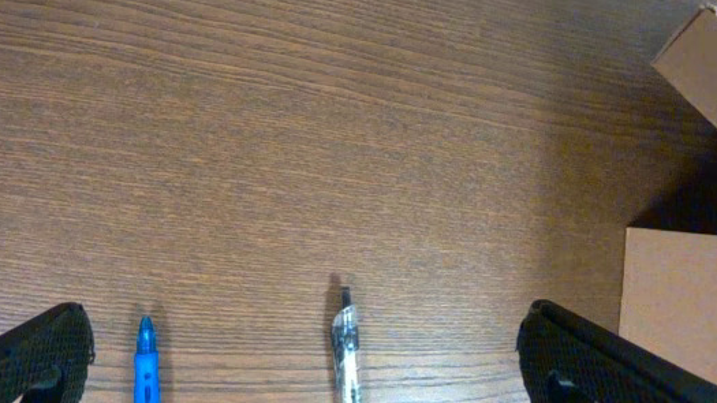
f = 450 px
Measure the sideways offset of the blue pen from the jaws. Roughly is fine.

Left by 81 mm.

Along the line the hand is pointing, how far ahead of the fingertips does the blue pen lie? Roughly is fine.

About 84 mm.

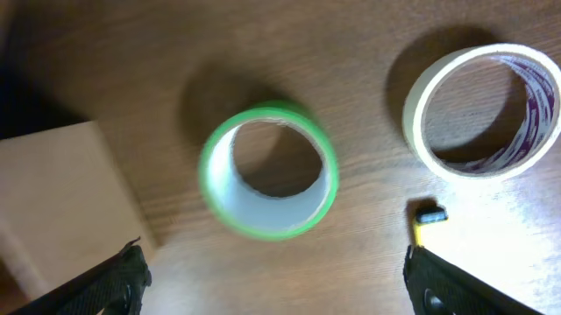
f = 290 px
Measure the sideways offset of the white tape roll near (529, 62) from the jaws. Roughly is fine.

Right by 153 mm.

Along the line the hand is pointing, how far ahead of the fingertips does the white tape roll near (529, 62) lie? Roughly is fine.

About 111 mm.

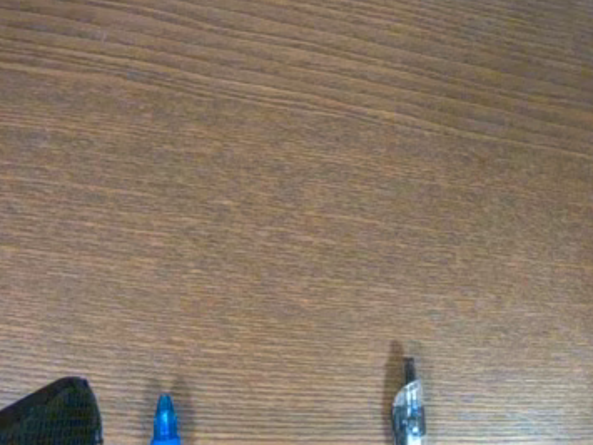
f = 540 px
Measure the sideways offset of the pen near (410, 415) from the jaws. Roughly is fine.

Right by 19 mm.

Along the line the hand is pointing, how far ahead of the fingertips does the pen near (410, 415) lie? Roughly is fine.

About 104 mm.

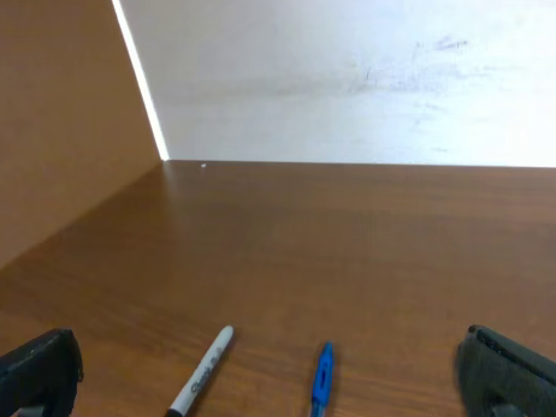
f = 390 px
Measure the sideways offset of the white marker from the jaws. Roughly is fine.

Left by 67 mm.

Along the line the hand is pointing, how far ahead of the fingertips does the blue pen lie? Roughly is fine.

About 122 mm.

